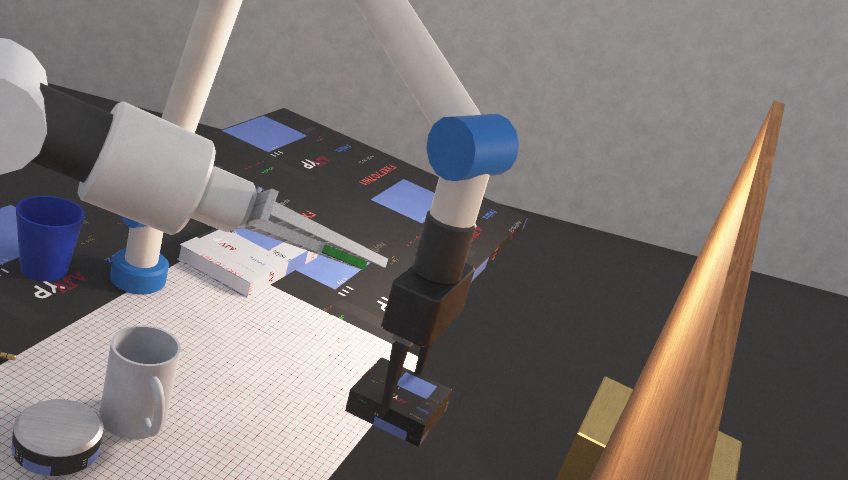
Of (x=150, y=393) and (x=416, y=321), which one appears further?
(x=150, y=393)

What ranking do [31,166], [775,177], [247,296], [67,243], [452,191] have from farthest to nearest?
1. [775,177]
2. [31,166]
3. [247,296]
4. [67,243]
5. [452,191]

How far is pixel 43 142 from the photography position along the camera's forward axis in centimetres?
57.3

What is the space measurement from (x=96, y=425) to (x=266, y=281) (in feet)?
1.373

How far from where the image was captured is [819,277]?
4526 mm

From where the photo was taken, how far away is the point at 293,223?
25.02 inches

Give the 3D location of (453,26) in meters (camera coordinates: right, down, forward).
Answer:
(0.130, -0.940, 3.941)

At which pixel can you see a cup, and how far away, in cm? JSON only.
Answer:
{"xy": [44, 241], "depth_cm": 113.0}

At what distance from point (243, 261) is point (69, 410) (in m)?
0.417

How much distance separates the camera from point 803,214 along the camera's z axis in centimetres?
436.5

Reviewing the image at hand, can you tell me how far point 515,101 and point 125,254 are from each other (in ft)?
10.096

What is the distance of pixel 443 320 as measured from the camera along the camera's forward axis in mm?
836

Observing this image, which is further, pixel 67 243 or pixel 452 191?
pixel 67 243

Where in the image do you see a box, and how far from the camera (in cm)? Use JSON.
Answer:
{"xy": [406, 404], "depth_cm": 87.9}

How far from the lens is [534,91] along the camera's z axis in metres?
4.077

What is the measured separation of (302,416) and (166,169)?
1.803 ft

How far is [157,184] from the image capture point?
59.4 centimetres

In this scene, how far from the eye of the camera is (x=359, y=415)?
2.907 feet

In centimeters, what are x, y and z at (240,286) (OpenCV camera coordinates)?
(-26.1, 6.6, 127.1)
